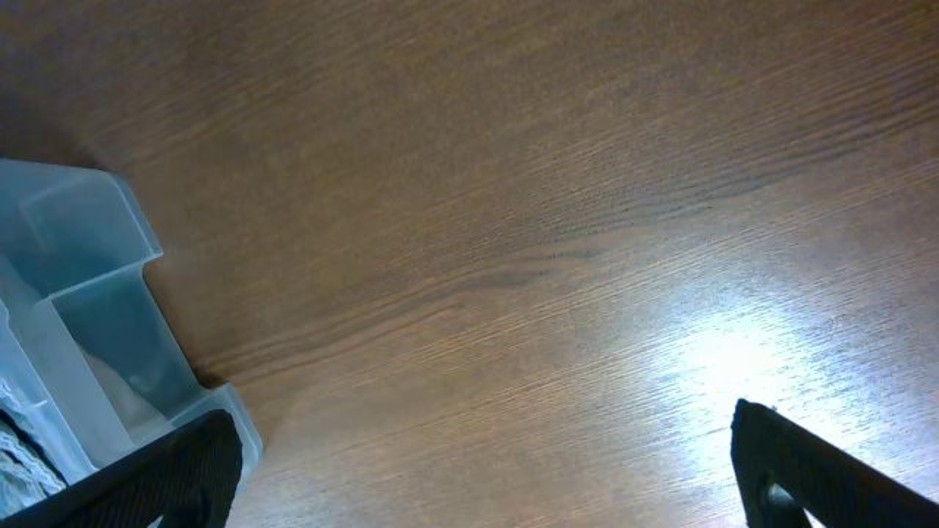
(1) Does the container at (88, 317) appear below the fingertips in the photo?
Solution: No.
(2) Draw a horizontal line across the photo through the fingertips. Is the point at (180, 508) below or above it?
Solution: The point at (180, 508) appears below the fingertips in the photo.
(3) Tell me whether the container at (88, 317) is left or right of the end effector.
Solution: Confirmed: left.
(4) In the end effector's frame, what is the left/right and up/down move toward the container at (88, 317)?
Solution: Go 22.4 cm left and 7.5 cm down.
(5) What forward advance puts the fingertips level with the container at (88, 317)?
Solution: 16.7 cm.
